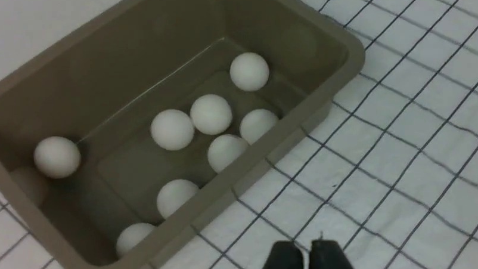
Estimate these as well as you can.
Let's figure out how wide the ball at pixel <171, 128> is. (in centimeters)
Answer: 4.1 cm
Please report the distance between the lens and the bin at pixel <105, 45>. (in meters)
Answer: 0.502 m
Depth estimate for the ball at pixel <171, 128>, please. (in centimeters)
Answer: 50.5 cm
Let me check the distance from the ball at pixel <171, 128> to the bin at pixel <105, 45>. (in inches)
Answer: 3.9 in
